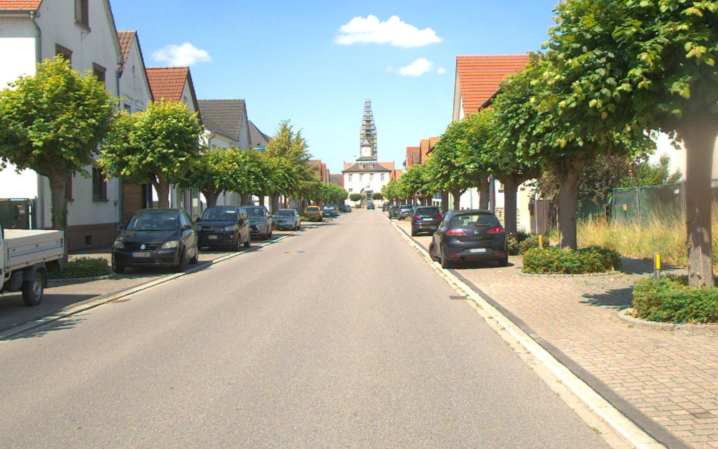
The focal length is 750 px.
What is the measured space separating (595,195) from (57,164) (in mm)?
19255

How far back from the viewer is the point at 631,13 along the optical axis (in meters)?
9.32

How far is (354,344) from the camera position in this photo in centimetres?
861

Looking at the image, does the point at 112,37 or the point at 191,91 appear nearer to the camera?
the point at 112,37

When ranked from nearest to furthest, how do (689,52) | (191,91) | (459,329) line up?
(689,52), (459,329), (191,91)

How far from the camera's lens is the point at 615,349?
317 inches

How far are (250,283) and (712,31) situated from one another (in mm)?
10799

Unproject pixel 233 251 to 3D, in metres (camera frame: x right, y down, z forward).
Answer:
(-4.74, 0.97, 28.77)

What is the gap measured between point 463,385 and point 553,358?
5.29 feet

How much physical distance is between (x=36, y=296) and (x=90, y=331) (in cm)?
325

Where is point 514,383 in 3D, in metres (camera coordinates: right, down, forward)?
(1.42, 1.39, 6.88)

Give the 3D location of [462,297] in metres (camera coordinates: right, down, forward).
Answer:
(1.84, 1.24, 13.40)

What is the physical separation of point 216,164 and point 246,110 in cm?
2787

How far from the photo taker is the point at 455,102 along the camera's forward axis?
2462 inches

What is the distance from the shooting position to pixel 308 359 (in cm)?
775

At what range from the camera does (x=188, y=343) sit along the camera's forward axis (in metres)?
8.94

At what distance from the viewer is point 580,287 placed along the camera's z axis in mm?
13956

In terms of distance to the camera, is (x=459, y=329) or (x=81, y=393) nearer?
(x=81, y=393)

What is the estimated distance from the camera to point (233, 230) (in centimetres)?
2849

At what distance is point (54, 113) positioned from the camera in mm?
16783

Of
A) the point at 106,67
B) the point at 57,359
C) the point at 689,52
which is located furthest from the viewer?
the point at 106,67

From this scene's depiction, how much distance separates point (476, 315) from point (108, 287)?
28.2 ft

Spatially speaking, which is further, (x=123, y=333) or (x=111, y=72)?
(x=111, y=72)
